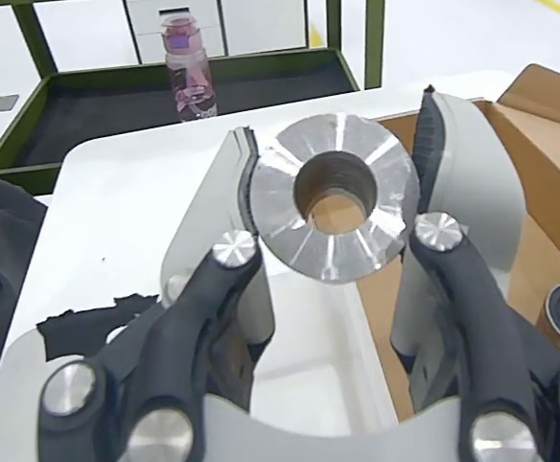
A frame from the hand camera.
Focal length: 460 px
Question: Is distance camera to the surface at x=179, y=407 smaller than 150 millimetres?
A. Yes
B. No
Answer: A

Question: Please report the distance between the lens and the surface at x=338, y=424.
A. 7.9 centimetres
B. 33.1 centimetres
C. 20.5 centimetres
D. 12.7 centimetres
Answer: B

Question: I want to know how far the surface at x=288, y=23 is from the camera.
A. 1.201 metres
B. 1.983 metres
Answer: B

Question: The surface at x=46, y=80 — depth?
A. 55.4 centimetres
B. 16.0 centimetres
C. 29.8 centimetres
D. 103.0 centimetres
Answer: D

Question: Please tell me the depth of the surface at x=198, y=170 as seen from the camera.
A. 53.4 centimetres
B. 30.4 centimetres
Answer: A

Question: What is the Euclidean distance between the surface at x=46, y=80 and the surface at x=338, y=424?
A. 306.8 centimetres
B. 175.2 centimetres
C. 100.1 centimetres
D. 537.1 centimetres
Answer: C

